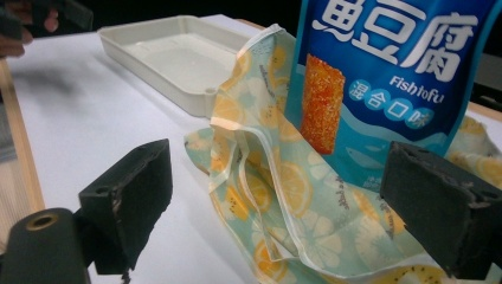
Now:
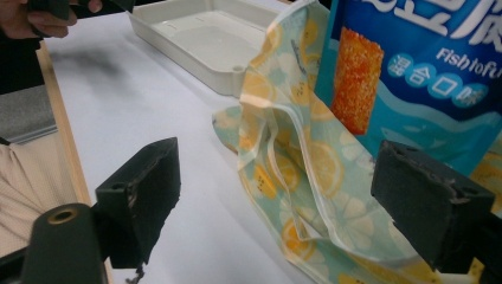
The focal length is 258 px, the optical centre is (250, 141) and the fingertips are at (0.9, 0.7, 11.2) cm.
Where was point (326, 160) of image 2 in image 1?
[295, 180]
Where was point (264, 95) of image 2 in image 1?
[234, 118]
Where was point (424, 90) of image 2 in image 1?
[381, 113]
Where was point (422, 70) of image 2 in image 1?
[378, 95]
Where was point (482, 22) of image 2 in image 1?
[424, 54]
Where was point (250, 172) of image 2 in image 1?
[222, 193]
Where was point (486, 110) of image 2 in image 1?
[434, 131]
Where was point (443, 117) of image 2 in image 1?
[399, 138]
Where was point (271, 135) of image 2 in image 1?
[242, 156]
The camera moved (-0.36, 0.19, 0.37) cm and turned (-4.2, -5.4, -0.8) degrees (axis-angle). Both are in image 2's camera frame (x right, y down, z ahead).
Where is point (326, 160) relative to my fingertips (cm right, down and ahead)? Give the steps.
Match in image 1: (295, 180)
Lens distortion: small
Without the rotation = (295, 180) rotated by (4.2, 5.4, 0.8) degrees = (320, 162)
Shift in x = 320 - 326 = -6 px, too small to triangulate
Estimated depth ~ 18.8 cm
Right of the camera = (x - centre x) * depth / focal length = (326 - 250) * 18.8 / 258 = 5.5 cm
Down from the camera = (y - centre y) * depth / focal length = (160 - 141) * 18.8 / 258 = 1.4 cm
Offset = (right, down, depth) - fingertips = (5.5, 1.4, 18.8) - (0.9, 0.7, 11.2) = (4.6, 0.7, 7.6) cm
Between the fingers? no
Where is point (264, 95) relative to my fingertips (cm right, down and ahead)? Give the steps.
Match in image 1: (234, 118)
Lens distortion: small
Without the rotation = (234, 118) rotated by (4.2, 5.4, 0.8) degrees = (259, 99)
Shift in x = 259 - 264 = -5 px, too small to triangulate
Estimated depth ~ 18.1 cm
Right of the camera = (x - centre x) * depth / focal length = (264 - 250) * 18.1 / 258 = 1.0 cm
Down from the camera = (y - centre y) * depth / focal length = (95 - 141) * 18.1 / 258 = -3.2 cm
Offset = (right, down, depth) - fingertips = (1.0, -3.2, 18.1) - (0.9, 0.7, 11.2) = (0.1, -3.9, 6.9) cm
Between the fingers? no
